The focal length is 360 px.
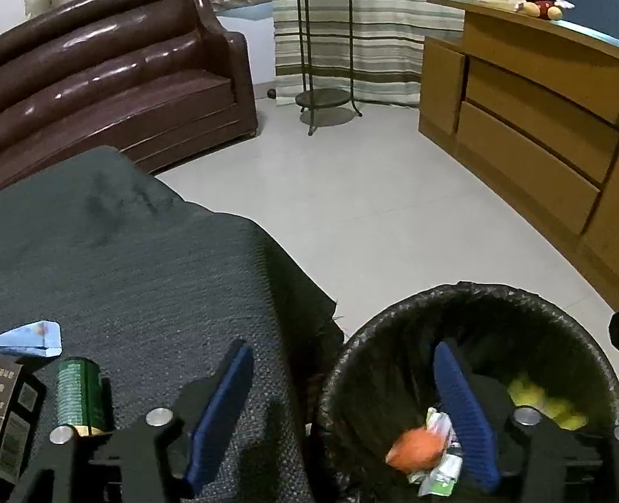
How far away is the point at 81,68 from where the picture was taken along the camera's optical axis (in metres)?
1.443

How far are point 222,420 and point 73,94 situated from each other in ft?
6.438

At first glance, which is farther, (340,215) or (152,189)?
(340,215)

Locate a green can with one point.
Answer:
(81, 394)

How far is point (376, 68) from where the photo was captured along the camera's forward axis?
1711 mm

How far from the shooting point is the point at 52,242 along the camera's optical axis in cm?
27.6

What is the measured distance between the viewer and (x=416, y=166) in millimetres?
1365

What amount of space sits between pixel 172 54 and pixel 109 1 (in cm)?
52.8

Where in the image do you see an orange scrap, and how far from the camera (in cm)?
(417,450), 27.2 cm

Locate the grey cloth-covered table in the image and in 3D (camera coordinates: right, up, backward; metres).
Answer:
(125, 254), at (-0.119, -0.002, -0.210)

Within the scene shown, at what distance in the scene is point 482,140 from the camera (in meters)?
1.142

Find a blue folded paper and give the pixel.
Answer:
(6, 340)

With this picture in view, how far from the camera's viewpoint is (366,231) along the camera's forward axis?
1.106 m

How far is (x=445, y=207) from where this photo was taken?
3.790ft

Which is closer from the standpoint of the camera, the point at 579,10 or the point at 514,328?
the point at 514,328

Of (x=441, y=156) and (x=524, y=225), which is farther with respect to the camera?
(x=441, y=156)

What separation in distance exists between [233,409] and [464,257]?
100.0 cm

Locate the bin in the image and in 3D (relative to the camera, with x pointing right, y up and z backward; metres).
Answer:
(467, 301), at (0.134, -0.042, -0.282)

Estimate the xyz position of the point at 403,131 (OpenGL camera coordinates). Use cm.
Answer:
(44.0, 57.8, -160.7)

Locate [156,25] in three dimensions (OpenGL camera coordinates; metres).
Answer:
(-0.858, 1.206, -1.525)

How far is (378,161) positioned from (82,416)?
1425 millimetres

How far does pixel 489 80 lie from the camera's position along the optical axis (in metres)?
0.990
